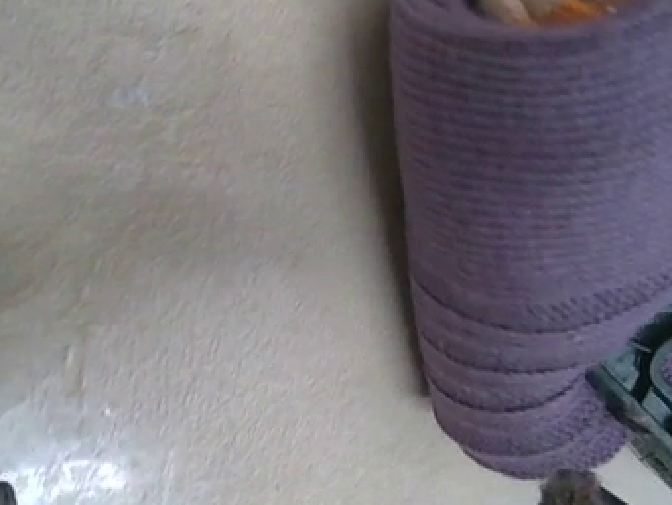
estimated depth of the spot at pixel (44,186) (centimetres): 8.9
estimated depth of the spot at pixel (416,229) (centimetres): 12.8
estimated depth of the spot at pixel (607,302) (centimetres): 12.3
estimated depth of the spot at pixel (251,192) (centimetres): 11.3
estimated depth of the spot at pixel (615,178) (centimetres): 10.9
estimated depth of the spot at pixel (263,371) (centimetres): 12.4
